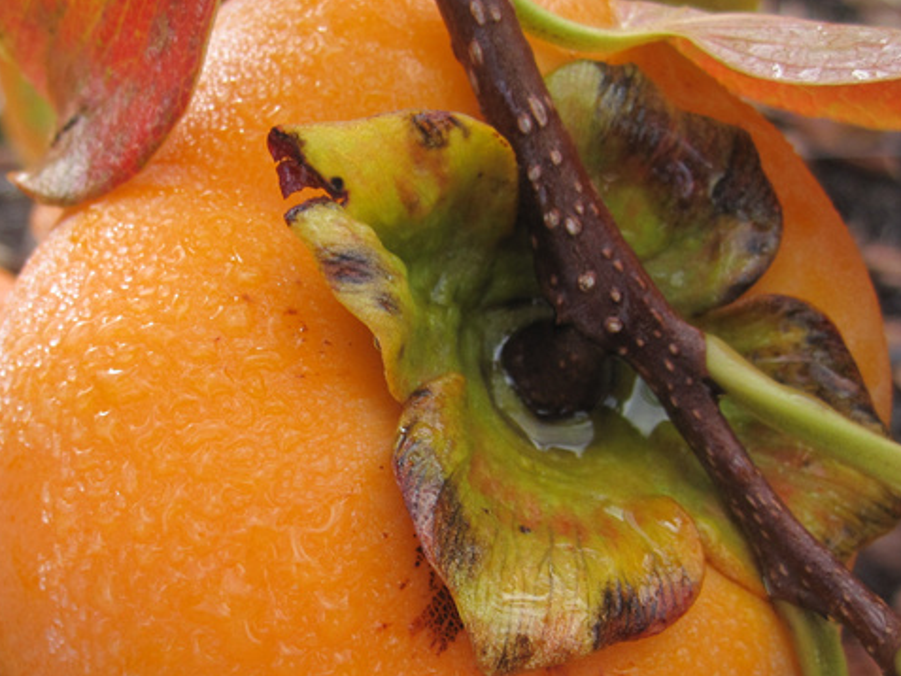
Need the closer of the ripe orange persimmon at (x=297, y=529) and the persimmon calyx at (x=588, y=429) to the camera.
The ripe orange persimmon is nearer the lens.
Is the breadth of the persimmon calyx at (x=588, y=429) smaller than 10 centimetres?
Yes
